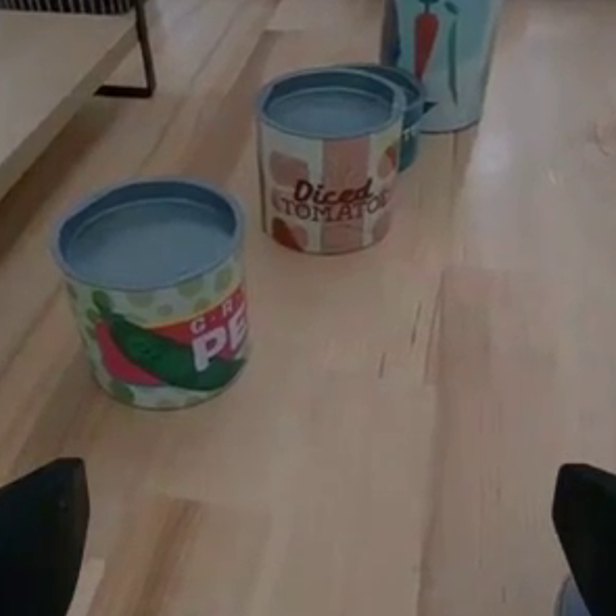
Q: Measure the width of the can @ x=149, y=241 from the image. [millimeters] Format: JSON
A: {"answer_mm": 57}
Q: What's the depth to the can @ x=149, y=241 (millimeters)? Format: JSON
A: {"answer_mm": 236}
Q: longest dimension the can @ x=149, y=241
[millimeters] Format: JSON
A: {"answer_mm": 84}
